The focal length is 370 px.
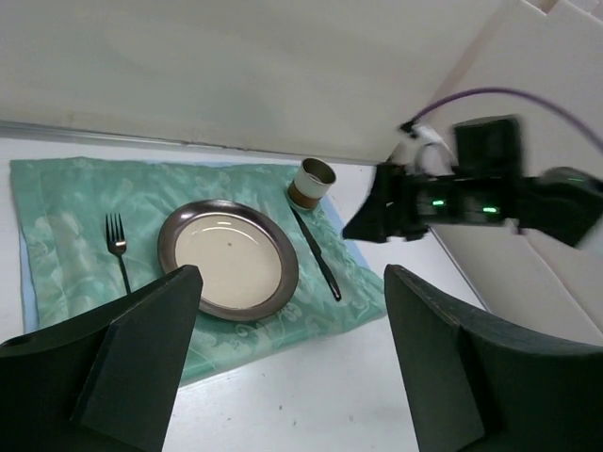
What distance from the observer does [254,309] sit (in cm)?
53.1

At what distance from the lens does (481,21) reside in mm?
813

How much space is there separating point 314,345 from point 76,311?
12.75 inches

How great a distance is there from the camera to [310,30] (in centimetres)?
65.7

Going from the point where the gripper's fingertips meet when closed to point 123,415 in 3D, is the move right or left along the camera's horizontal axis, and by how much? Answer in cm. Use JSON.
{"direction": "left", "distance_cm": 3.8}

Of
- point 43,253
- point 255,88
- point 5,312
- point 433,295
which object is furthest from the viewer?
point 255,88

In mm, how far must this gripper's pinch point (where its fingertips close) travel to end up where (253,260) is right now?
455

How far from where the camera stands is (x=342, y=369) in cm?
56.0

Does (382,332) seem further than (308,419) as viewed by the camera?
Yes

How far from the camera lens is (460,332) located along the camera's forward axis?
0.262 ft

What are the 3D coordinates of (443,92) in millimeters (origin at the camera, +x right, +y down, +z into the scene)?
(357, -357, 941)

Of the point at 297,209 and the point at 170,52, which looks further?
the point at 297,209

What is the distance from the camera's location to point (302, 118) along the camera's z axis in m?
0.819

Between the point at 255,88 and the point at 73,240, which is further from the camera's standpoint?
the point at 255,88

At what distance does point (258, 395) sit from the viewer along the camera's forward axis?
47.9 centimetres

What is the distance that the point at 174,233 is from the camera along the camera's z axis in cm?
54.4

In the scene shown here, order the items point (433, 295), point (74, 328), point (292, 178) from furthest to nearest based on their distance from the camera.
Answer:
1. point (292, 178)
2. point (433, 295)
3. point (74, 328)

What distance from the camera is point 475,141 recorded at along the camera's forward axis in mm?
393

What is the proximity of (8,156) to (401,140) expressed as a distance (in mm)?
888

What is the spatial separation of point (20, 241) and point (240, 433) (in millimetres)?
362

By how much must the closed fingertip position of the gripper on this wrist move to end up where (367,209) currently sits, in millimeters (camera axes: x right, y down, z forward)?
(91, -45, 342)

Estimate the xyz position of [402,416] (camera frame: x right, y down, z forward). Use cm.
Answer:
(15.0, 28.2, 55.8)

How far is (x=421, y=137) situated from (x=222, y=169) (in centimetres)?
36.7

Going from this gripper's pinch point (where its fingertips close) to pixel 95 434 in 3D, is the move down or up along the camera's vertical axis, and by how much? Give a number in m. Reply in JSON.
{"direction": "down", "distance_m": 0.027}

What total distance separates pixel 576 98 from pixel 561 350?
0.872 metres

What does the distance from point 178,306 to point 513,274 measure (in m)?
0.881

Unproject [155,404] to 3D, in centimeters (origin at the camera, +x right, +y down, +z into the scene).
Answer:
(-4.3, 5.1, 10.7)
